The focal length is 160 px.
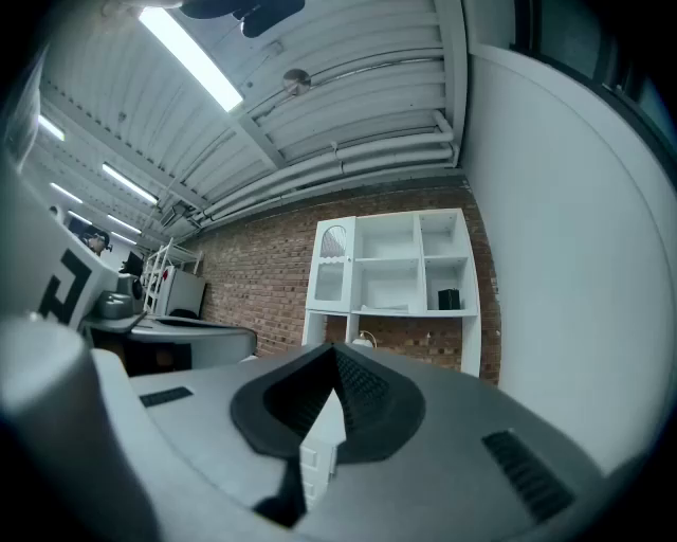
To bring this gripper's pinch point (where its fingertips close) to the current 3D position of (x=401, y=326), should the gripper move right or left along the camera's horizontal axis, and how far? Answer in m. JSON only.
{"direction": "right", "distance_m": 0.448}

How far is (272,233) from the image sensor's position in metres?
1.868

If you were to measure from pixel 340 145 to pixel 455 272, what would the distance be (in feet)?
5.343

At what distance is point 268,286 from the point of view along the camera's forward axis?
160.8cm

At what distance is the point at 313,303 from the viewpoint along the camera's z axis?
3.210 ft

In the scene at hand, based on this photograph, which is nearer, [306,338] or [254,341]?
[254,341]

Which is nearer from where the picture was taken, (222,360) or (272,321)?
(222,360)

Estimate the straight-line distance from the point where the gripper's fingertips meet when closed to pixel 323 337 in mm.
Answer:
1194

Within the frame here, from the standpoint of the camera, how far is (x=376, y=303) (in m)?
1.081

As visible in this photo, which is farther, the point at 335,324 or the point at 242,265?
the point at 242,265

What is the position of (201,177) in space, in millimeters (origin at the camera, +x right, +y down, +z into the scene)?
(-2151, -1393, 1891)

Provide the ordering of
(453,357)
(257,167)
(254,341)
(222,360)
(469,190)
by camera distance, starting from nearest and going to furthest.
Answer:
(222,360) < (254,341) < (453,357) < (469,190) < (257,167)

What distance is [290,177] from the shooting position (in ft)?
5.369

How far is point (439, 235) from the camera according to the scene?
1055mm

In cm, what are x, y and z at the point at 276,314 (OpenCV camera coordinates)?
(-58.2, 47.9, 144.9)

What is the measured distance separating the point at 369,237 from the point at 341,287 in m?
0.524

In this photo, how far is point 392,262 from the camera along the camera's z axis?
3.064 ft

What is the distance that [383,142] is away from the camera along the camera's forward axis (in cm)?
105.3

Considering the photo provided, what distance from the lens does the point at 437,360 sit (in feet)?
2.793

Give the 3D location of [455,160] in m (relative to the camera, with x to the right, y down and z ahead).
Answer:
(1.009, -0.895, 1.036)

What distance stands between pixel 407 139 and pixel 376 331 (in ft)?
4.798

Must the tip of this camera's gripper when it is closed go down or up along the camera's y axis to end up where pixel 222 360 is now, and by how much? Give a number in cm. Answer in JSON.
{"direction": "down", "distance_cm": 1.9}

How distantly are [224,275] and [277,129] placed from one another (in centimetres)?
197.4

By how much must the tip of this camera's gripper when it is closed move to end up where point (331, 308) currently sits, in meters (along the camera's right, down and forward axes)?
(-0.026, 0.203, 0.815)

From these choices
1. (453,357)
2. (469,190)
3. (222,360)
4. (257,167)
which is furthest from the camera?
(257,167)

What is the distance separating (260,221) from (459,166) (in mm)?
2456

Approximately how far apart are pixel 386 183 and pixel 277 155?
1263 millimetres
